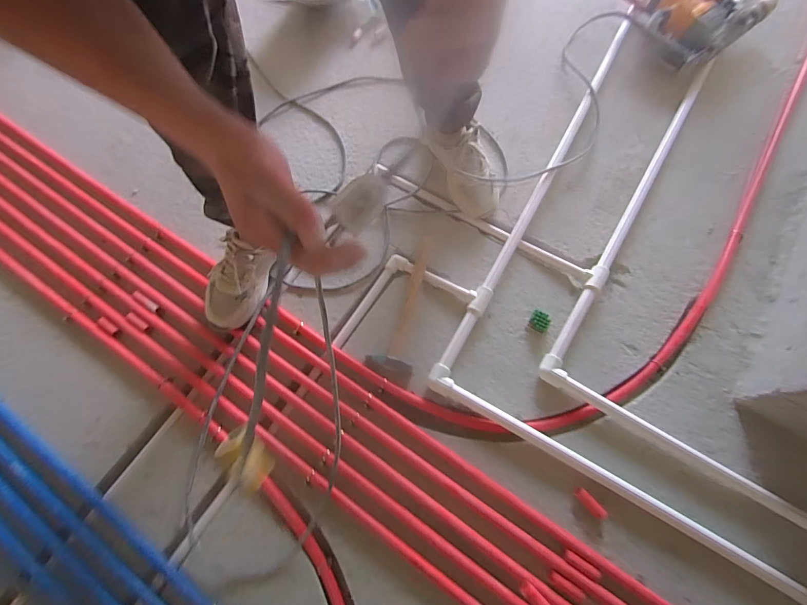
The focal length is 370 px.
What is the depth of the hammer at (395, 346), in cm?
79.2
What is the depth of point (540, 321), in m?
0.761
